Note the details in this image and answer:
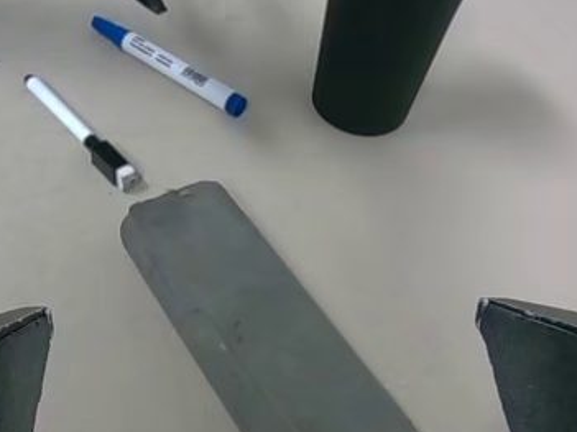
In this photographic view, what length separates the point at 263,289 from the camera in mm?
287

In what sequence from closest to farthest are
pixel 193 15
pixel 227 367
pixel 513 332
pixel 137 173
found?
pixel 513 332 < pixel 227 367 < pixel 137 173 < pixel 193 15

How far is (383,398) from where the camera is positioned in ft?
0.856

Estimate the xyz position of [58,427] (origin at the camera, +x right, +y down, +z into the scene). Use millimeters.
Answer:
(-91, 84, 243)

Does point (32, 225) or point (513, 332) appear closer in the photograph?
point (513, 332)

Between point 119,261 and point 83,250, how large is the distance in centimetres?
1.9

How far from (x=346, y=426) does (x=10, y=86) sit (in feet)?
0.897

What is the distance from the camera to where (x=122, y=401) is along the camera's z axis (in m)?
0.252

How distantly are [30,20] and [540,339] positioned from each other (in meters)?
0.405

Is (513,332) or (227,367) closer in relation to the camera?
(513,332)

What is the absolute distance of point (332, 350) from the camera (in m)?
0.272

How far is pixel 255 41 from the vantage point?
0.428 m

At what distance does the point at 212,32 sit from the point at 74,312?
0.746ft

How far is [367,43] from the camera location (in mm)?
341

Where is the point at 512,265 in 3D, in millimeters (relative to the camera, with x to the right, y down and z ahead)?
(111, 26, 344)

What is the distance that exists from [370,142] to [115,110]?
14.7cm

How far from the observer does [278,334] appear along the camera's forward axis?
0.272m

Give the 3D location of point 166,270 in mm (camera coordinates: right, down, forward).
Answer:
(-54, 24, 283)

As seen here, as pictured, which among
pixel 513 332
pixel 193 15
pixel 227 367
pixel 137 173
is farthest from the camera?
pixel 193 15

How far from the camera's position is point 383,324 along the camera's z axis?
0.984 ft

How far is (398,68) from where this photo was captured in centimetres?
35.1

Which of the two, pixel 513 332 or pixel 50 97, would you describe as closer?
pixel 513 332

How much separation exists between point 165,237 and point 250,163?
80 millimetres
